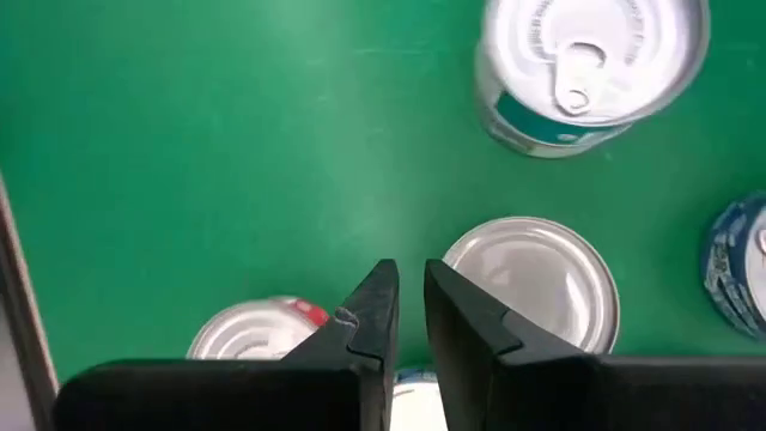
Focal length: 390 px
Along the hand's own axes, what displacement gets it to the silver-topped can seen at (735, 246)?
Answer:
right by 15.4 centimetres, down by 2.2 centimetres, forward by 6.7 centimetres
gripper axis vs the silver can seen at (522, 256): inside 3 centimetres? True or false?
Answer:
false
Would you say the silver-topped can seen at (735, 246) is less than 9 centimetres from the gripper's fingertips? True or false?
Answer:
false
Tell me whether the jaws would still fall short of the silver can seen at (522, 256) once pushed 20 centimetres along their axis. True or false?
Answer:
false
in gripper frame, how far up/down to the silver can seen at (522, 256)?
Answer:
down by 4.3 centimetres
